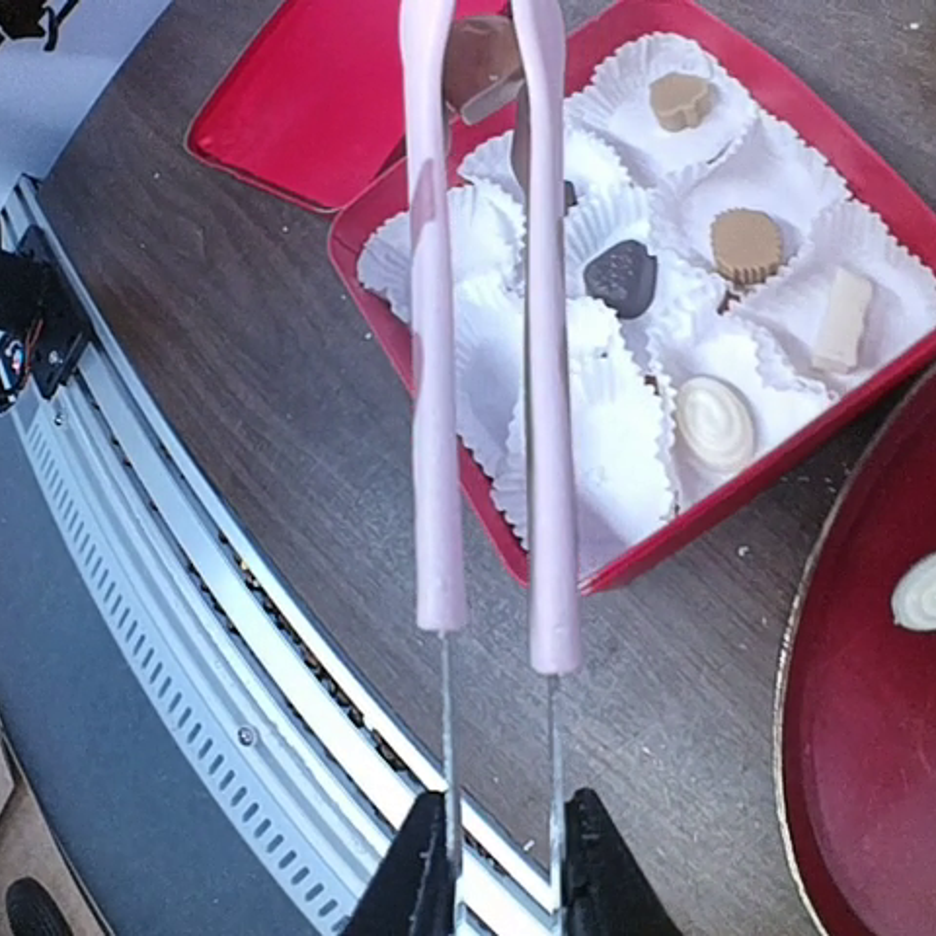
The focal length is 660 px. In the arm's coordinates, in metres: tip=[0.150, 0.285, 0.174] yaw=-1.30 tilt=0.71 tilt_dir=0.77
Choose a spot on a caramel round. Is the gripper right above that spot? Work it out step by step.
Caramel round: pixel (745, 242)
Where the gripper would land: (670, 677)
Gap right in the image ≈ 0.046 m
Gap up in the image ≈ 0.161 m
Image right, in the arm's axes = (cos(yaw), sin(yaw)) = (cos(-1.30), sin(-1.30)) = (0.267, -0.964)
Image up, in the arm's axes = (-sin(yaw), cos(yaw)) = (0.964, 0.267)
Move = gap right · image right + gap up · image up = 0.046 · (0.267, -0.964) + 0.161 · (0.964, 0.267) = (0.167, -0.001) m
Target = tip + move = (0.150, 0.285) + (0.167, -0.001) = (0.317, 0.284) m
Length of the move = √(0.167² + (-0.001)²) = 0.167 m
Lined up (within 0.02 m)? 0.167 ≥ 0.02, so no
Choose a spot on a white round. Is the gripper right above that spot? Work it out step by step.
White round: pixel (714, 414)
Where the gripper would land: (670, 677)
Gap right in the image ≈ 0.025 m
Gap up in the image ≈ 0.096 m
Image right, in the arm's axes = (cos(yaw), sin(yaw)) = (cos(-1.30), sin(-1.30)) = (0.267, -0.964)
Image up, in the arm's axes = (-sin(yaw), cos(yaw)) = (0.964, 0.267)
Move = gap right · image right + gap up · image up = 0.025 · (0.267, -0.964) + 0.096 · (0.964, 0.267) = (0.099, 0.002) m
Target = tip + move = (0.150, 0.285) + (0.099, 0.002) = (0.249, 0.287) m
Length of the move = √(0.099² + 0.002²) = 0.099 m
Lined up (within 0.02 m)? 0.099 ≥ 0.02, so no
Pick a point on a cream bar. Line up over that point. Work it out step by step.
Cream bar: pixel (839, 322)
Where the gripper would land: (670, 677)
Gap right in the image ≈ 0.075 m
Gap up in the image ≈ 0.124 m
Image right, in the arm's axes = (cos(yaw), sin(yaw)) = (cos(-1.30), sin(-1.30)) = (0.267, -0.964)
Image up, in the arm's axes = (-sin(yaw), cos(yaw)) = (0.964, 0.267)
Move = gap right · image right + gap up · image up = 0.075 · (0.267, -0.964) + 0.124 · (0.964, 0.267) = (0.140, -0.039) m
Target = tip + move = (0.150, 0.285) + (0.140, -0.039) = (0.290, 0.246) m
Length of the move = √(0.140² + (-0.039)²) = 0.145 m
Lined up already (within 0.02 m)? 0.145 ≥ 0.02, so no
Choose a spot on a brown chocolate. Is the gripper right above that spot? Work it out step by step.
Brown chocolate: pixel (486, 63)
Where the gripper would land: (670, 677)
Gap right in the image ≈ 0.007 m, after correcting for the viewing angle (in raw pixels, the point is left of the landing spot)
Gap up in the image ≈ 0.116 m
Image right, in the arm's axes = (cos(yaw), sin(yaw)) = (cos(-1.30), sin(-1.30)) = (0.267, -0.964)
Image up, in the arm's axes = (-sin(yaw), cos(yaw)) = (0.964, 0.267)
Move = gap right · image right + gap up · image up = 0.007 · (0.267, -0.964) + 0.116 · (0.964, 0.267) = (0.114, 0.024) m
Target = tip + move = (0.150, 0.285) + (0.114, 0.024) = (0.264, 0.309) m
Length of the move = √(0.114² + 0.024²) = 0.116 m
Lined up (within 0.02 m)? 0.116 ≥ 0.02, so no
